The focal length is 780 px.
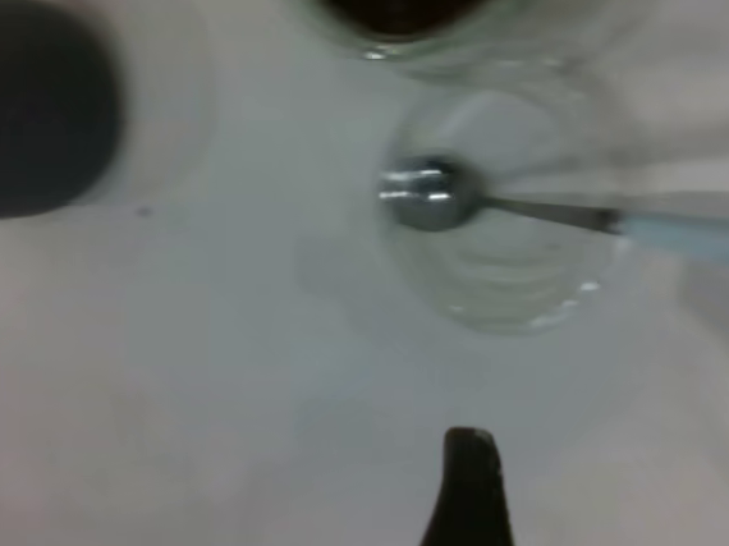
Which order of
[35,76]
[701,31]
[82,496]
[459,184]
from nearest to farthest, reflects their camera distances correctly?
[701,31] < [459,184] < [35,76] < [82,496]

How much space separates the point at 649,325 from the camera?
0.794 ft

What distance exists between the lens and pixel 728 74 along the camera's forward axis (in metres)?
0.218

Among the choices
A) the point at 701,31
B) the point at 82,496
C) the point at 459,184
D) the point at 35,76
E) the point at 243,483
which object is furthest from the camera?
the point at 82,496

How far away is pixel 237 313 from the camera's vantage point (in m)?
0.332

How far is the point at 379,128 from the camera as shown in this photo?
0.279 m

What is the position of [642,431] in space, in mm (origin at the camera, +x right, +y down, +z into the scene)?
(89, 51, 250)

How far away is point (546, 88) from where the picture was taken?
0.245m

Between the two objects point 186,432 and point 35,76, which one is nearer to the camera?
point 35,76

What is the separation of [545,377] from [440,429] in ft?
0.157

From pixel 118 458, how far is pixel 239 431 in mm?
87

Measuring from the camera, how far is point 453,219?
27.0 cm

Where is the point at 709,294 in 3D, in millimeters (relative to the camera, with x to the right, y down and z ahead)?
(102, 6, 231)

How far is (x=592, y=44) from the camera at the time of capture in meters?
0.236

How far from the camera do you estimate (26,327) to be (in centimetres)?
41.0

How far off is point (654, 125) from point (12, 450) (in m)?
0.381

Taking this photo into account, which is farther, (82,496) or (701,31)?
(82,496)

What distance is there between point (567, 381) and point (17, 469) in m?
0.329

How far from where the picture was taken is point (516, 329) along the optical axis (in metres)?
0.266

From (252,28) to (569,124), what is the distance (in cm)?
12.9

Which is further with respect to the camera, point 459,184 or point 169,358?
point 169,358

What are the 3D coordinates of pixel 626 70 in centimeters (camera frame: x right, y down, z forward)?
(7.7, -6.0, 23.2)

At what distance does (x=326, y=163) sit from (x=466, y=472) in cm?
20.1
